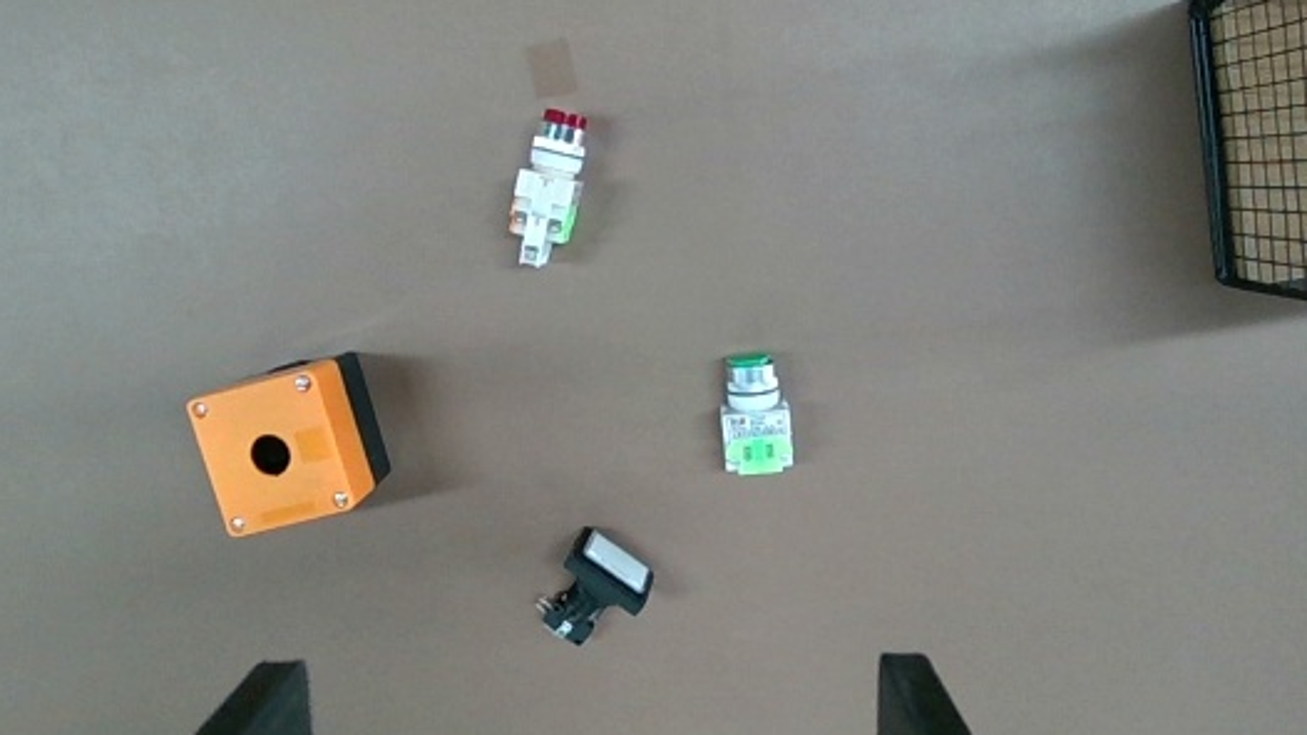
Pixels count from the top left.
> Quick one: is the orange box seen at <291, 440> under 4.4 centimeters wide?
nope
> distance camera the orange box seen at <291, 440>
19.4 inches
